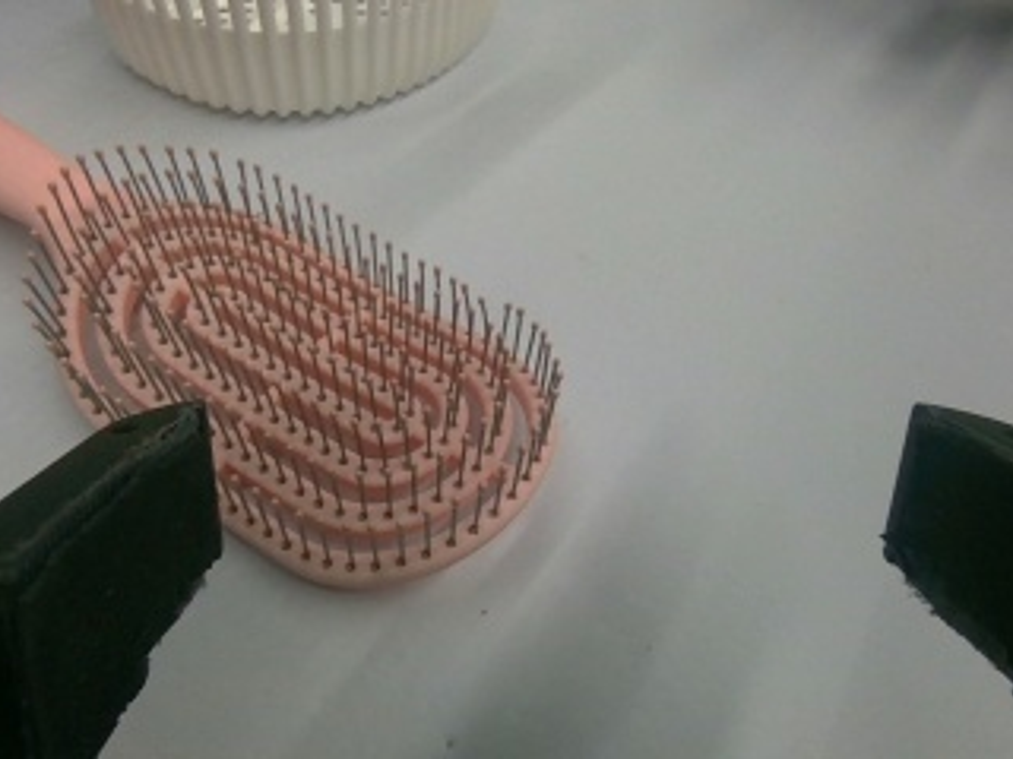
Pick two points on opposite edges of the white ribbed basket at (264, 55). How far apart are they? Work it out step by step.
True size ≈ 11.2 cm
Opposite edges: (121, 56), (460, 56)
Size in pixels = 460 − 121 = 339 px
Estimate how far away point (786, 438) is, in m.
0.180
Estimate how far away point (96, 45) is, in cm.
23.9
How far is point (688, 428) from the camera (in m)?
0.178
